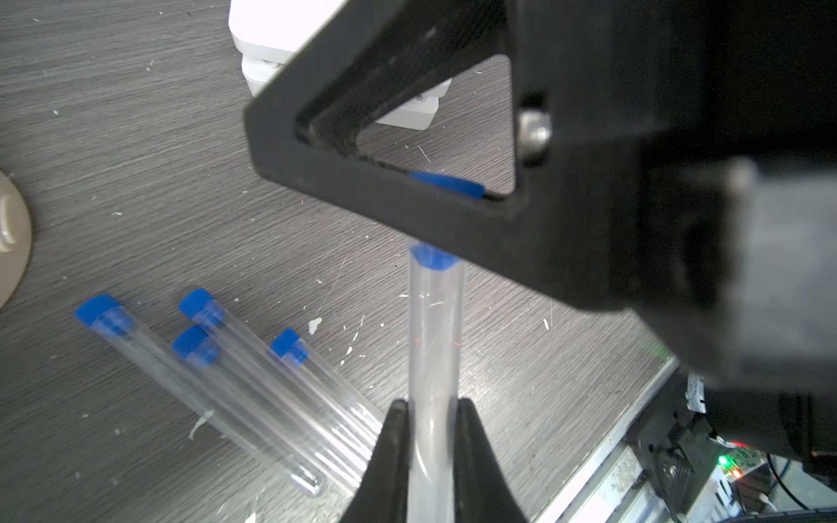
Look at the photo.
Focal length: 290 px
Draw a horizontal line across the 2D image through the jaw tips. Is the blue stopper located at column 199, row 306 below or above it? In the 2D image, the blue stopper located at column 199, row 306 is above the jaw tips.
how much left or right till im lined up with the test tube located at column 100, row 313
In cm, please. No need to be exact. Maybe 17 centimeters left.
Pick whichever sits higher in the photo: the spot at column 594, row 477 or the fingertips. In the photo, the fingertips appear higher than the spot at column 594, row 477.
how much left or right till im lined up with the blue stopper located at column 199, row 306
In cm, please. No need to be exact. Maybe 13 centimeters left.
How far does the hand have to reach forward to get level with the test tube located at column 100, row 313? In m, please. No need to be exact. Approximately 0.06 meters.
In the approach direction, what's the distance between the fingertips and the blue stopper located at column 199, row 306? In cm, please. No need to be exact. Roughly 8 centimeters ahead of the tips.
